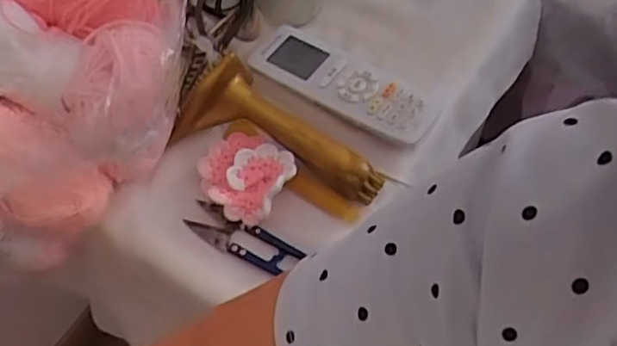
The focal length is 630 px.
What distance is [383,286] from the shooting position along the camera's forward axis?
24.9 cm

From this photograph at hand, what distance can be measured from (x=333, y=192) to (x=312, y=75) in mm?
103

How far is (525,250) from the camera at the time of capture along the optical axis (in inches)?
8.17

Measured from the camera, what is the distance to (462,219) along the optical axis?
8.87 inches

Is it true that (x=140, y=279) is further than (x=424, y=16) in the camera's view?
No

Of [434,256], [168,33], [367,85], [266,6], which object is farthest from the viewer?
[266,6]

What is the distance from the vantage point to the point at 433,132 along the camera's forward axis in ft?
1.586

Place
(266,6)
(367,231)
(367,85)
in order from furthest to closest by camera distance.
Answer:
1. (266,6)
2. (367,85)
3. (367,231)

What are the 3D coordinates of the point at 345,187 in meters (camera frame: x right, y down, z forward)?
(0.026, 0.010, 0.448)

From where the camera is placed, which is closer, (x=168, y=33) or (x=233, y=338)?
(x=233, y=338)

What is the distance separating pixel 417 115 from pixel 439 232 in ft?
0.784

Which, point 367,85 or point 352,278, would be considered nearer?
point 352,278

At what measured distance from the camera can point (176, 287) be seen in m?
0.443

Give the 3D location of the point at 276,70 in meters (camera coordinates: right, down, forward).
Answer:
(-0.026, -0.082, 0.500)

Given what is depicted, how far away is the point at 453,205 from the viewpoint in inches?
9.21

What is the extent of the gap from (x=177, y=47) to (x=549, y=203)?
1.025 ft

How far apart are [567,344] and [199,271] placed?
28.6 centimetres

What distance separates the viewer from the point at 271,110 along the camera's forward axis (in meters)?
0.469

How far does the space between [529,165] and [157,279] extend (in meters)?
0.308

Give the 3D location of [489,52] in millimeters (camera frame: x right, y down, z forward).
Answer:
(156, -104, 544)

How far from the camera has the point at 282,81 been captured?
0.494 m

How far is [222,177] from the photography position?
0.473m
